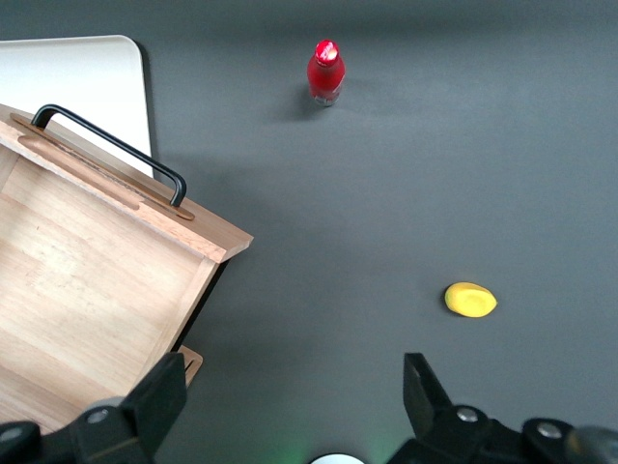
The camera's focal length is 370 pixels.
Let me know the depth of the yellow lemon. ~60.1 cm.
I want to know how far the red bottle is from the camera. ~46.3 cm.
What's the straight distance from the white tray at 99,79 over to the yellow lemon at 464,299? ~70.6 cm.
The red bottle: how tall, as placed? ~19.1 cm.
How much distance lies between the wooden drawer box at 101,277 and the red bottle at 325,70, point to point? ~37.5 cm.
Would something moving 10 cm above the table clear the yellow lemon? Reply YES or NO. YES.
